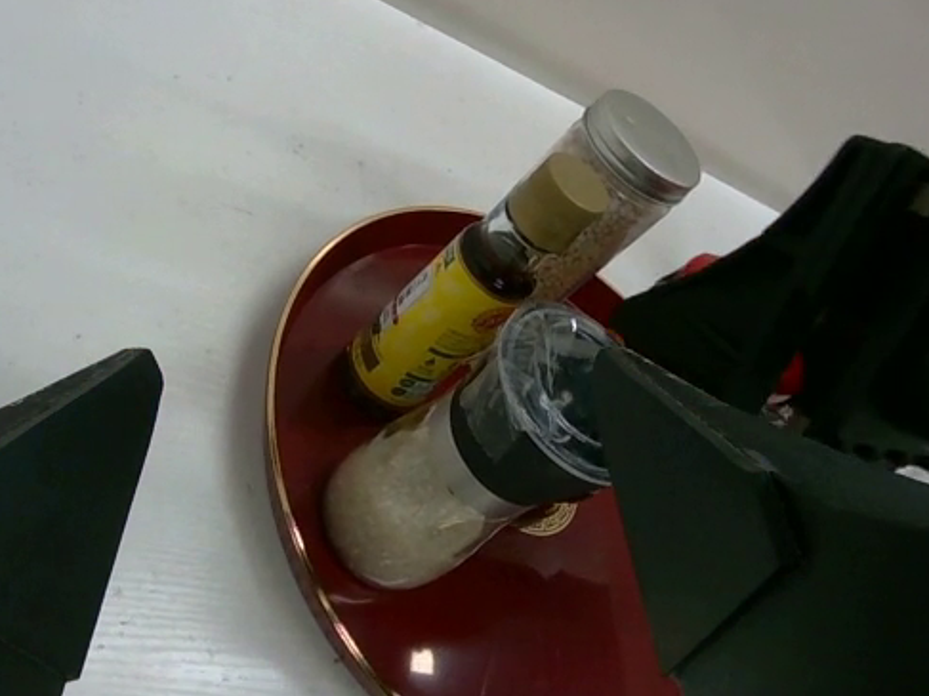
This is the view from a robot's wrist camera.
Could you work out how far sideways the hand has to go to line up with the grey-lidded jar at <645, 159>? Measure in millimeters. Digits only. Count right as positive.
109
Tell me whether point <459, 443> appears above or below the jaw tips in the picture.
below
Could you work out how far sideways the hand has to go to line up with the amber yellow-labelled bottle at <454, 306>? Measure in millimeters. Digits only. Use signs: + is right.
28
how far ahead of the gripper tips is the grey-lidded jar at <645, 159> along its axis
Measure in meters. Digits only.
0.155
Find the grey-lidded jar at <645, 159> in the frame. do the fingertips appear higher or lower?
lower
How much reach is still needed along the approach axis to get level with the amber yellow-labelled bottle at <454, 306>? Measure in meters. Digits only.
0.096
